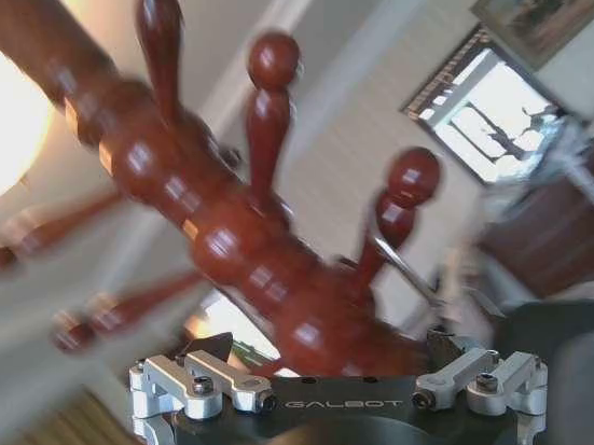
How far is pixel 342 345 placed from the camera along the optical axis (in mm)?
282

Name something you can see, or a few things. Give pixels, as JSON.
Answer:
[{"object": "coat stand", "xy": [232, 226]}]

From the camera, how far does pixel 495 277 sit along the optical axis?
3.125 m

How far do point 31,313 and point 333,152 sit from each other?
8.147ft

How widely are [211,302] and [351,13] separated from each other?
10.456 ft

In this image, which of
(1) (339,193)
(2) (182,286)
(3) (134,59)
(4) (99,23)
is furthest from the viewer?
(1) (339,193)

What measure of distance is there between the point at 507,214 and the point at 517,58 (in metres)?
1.072

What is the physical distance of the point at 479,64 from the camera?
9.586 ft

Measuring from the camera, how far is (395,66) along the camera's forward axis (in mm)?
3190

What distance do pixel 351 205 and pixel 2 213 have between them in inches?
95.35

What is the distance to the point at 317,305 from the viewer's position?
0.959 ft

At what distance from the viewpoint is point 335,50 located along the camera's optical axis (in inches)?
124.25

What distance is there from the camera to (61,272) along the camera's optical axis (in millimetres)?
2800

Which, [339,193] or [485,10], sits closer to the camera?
[485,10]

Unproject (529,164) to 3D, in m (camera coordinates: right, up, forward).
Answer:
(1.464, 0.366, 2.635)

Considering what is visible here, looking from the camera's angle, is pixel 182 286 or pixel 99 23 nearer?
pixel 182 286

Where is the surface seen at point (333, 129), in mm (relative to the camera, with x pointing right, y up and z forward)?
(301, 752, 3489)

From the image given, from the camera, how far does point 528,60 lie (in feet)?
9.253
